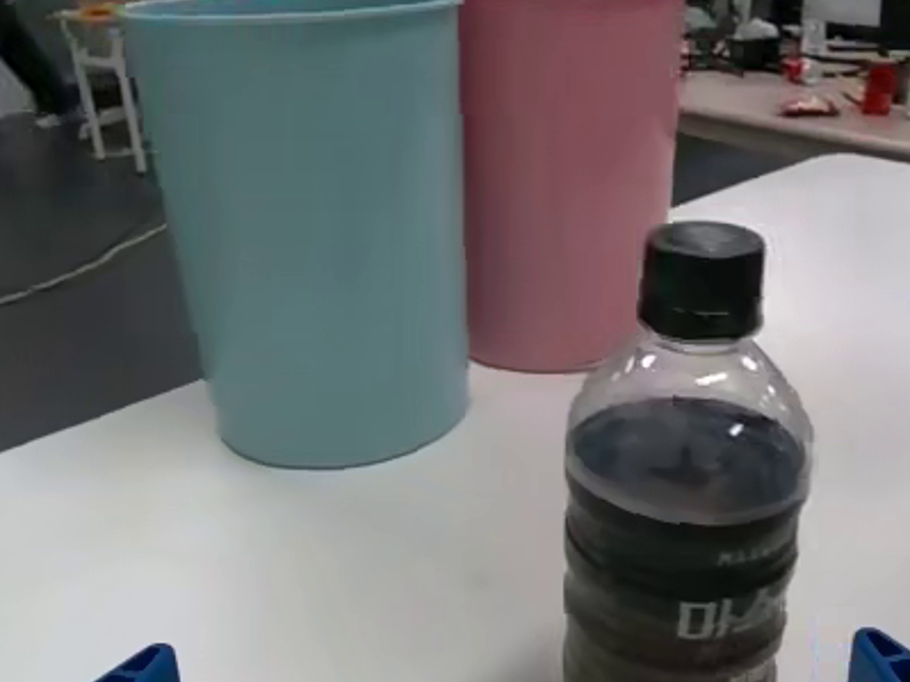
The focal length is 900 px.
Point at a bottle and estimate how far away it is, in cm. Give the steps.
Pixel: (680, 530)
Edge pixels: (566, 522), (796, 524)
Span in pixels = sqrt((796 - 566)**2 + (524 - 522)**2) = 230 px
Real span ~ 6.3 cm
Distance from the camera = focal length * real span / span in pixels = 900 * 6.3 / 230 = 24.7 cm
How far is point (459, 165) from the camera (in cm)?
46.0
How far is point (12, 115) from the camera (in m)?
6.16
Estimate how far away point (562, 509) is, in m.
0.43
